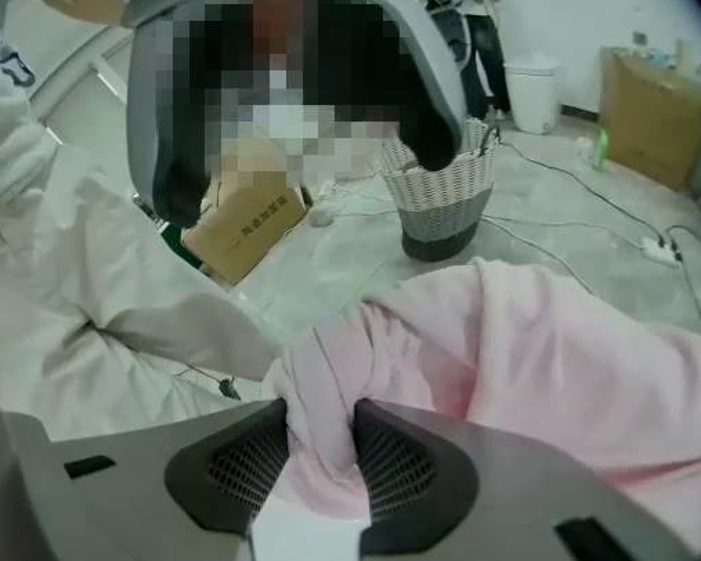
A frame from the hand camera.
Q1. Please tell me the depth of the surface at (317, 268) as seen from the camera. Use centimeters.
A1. 107.5 centimeters

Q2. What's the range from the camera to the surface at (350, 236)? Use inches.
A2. 44.1 inches

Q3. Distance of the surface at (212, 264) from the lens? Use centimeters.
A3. 110.9 centimeters

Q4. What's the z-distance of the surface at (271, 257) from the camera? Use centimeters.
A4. 128.3 centimeters

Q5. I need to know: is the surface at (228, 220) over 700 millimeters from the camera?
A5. Yes

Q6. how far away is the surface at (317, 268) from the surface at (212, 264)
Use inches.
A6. 26.5 inches

